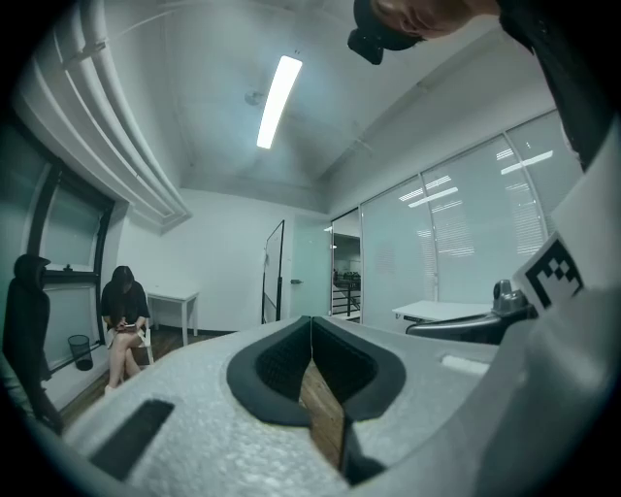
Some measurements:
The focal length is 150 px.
Prompt: How far into the scene is the spot at pixel (314, 174), counting from the camera?
Response: 3.3 metres

Prompt: Looking at this photo, what's the depth of the spot at pixel (214, 213)?
Response: 2.3 metres

Prompt: Depth of the spot at pixel (328, 158) from the viewer?
Response: 2.8 metres

Prompt: Checking: how far is the spot at pixel (366, 189) from my camera right now?
Response: 2.4 metres

Prompt: how far away is the spot at pixel (200, 193) from the camera in this shot
Response: 2.3 metres

